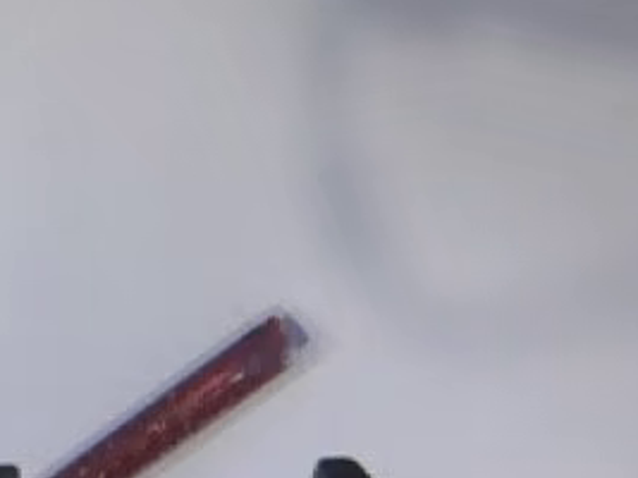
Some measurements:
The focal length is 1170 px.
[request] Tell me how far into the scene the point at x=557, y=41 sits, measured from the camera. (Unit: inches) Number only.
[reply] 11.5
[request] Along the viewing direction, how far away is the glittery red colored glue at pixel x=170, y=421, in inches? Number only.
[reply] 12.0
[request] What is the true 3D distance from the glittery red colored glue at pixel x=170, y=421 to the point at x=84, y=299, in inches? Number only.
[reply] 1.7
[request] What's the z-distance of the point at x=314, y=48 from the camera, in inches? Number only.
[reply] 12.0
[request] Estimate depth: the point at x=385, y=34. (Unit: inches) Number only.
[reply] 11.9
